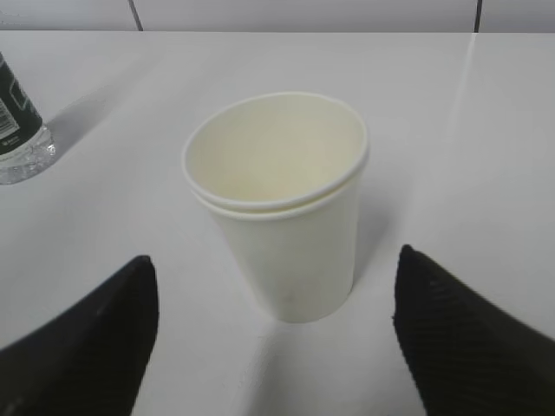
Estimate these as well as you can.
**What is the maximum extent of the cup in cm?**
Around 9.8 centimetres.

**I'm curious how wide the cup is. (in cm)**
Around 6.4 centimetres.

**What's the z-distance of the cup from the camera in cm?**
Around 20.0 centimetres.

